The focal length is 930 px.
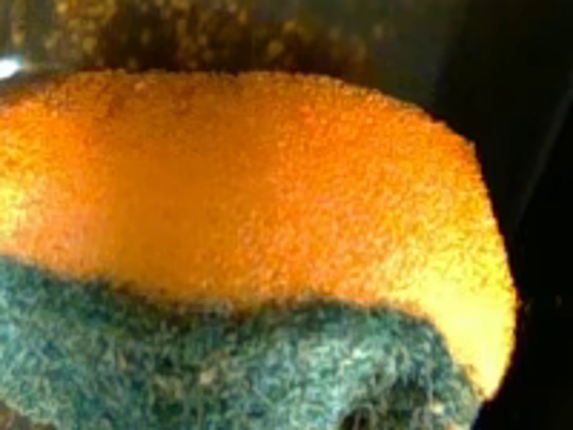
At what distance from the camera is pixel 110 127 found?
0.262 ft

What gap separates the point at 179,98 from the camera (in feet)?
0.272

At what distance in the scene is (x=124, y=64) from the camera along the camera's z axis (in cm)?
9.1

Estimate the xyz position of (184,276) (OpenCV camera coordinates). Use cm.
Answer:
(-0.8, 0.5, 7.3)

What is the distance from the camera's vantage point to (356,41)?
0.318 feet

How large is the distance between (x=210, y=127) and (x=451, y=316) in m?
0.026

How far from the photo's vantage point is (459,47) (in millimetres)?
101

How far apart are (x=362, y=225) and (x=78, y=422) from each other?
1.11 inches

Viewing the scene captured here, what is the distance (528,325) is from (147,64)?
2.12 inches

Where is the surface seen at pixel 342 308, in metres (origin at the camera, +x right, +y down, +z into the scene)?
(0.004, 0.007, 0.075)

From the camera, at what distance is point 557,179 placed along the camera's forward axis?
0.109 metres

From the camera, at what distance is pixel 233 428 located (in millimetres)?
74

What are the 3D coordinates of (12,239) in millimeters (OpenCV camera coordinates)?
(-23, 2, 76)

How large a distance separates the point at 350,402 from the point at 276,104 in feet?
0.086

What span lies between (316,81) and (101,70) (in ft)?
0.069

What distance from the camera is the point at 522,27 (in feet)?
0.333

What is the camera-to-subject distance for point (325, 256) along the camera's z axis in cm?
7.6
